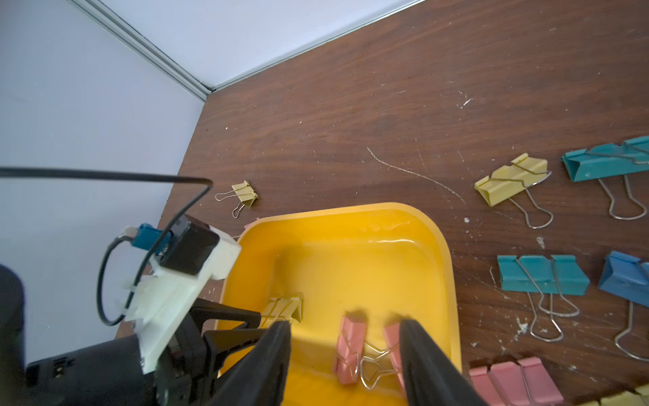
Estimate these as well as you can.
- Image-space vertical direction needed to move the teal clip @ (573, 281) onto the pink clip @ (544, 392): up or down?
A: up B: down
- B
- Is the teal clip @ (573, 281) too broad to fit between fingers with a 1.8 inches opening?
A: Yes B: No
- B
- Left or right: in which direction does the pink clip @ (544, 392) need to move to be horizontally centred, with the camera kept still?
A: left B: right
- A
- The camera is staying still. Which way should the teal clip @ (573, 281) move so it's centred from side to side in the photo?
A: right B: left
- B
